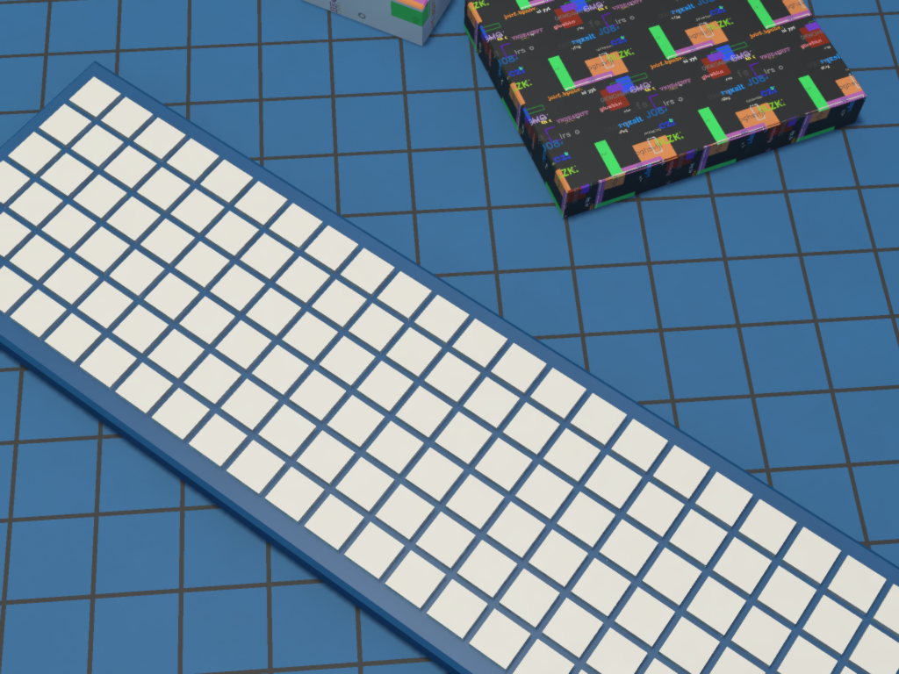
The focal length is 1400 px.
[INFO] point column 531, row 662 distance from lens: 0.501 metres.
[INFO] point column 401, row 180 range from camera: 0.621 metres.
[INFO] the keyboard @ column 400, row 421 distance to camera: 0.549 metres.
[INFO] point column 169, row 241 distance from lens: 0.584 metres.
[INFO] camera range to point column 700, row 551: 0.522 metres.
[INFO] real distance the keyboard @ column 400, row 421 to point column 355, row 487: 0.034 metres.
[INFO] point column 355, row 487 camera distance: 0.532 metres.
